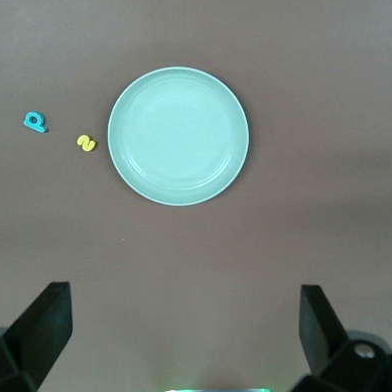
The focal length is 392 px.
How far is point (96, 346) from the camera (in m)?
0.65
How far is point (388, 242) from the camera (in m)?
0.61
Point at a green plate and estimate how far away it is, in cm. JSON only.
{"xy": [178, 136], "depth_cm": 56.7}
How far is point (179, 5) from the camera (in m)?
0.54
